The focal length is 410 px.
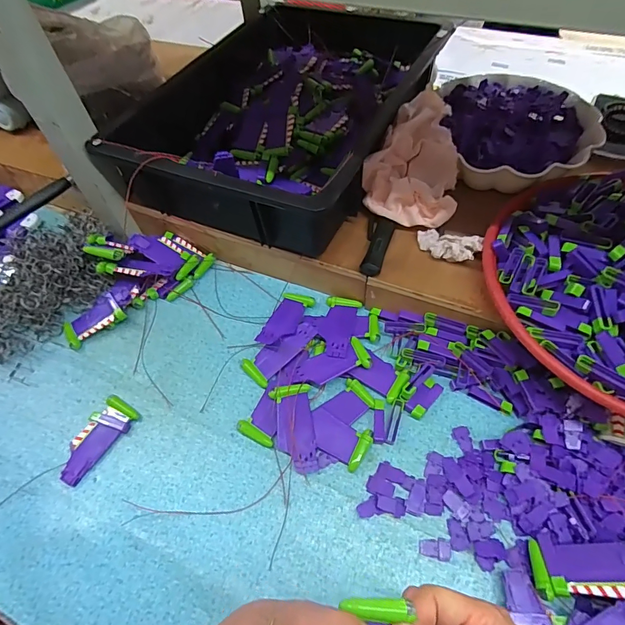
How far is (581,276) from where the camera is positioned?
1.301 feet

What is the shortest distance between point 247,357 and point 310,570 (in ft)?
0.738

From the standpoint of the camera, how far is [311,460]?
0.397 m

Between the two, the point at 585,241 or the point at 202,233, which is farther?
the point at 202,233

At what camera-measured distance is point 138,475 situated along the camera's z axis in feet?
1.342

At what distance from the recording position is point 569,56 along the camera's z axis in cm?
85.6

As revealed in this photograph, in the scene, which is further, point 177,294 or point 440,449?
point 177,294

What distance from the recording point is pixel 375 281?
0.459 m

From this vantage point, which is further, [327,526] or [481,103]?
[481,103]

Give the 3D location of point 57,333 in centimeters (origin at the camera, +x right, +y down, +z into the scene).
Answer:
(-32.2, 2.6, 51.9)

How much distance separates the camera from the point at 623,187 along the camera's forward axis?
45.0cm

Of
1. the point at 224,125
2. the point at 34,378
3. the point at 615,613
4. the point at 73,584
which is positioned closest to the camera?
the point at 615,613

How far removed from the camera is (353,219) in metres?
0.507

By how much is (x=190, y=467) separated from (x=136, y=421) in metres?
0.084

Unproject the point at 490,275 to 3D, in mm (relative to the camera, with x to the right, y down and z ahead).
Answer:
(179, -37, 405)

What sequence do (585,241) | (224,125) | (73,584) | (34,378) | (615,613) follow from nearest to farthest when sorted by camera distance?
(615,613), (73,584), (585,241), (34,378), (224,125)

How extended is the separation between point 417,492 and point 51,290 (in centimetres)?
48.0

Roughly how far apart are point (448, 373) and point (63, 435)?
1.377 ft

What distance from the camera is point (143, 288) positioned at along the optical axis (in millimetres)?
522

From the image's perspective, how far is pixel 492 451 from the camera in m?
0.387

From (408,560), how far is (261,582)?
13.0cm

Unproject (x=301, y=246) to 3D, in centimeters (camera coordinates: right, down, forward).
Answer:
(-1.3, -7.6, 47.1)

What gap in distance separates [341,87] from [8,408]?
58.3 cm
